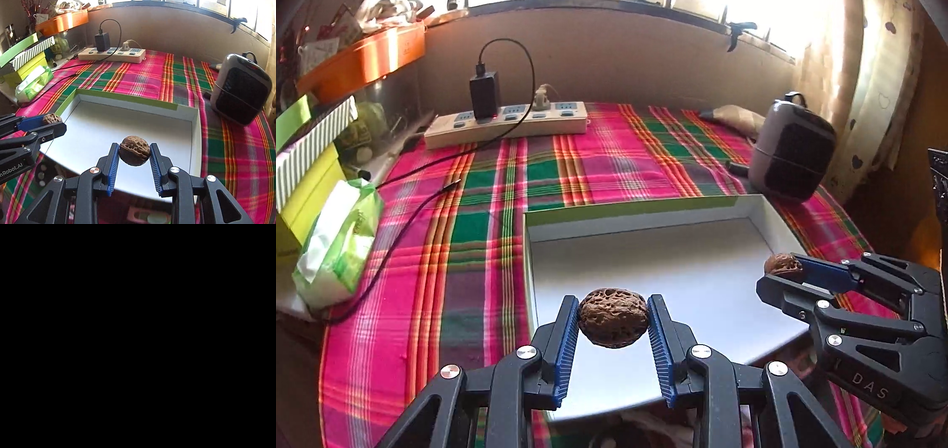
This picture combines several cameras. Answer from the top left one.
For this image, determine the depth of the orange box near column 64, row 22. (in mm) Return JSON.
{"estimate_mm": 330}
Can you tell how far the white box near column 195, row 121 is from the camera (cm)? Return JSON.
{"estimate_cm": 19.1}
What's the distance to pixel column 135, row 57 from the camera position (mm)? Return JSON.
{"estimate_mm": 356}
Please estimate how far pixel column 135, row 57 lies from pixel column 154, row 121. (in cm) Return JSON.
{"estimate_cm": 23.8}
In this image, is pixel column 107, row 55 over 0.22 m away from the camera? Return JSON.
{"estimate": true}
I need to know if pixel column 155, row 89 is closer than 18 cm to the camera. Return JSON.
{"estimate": false}
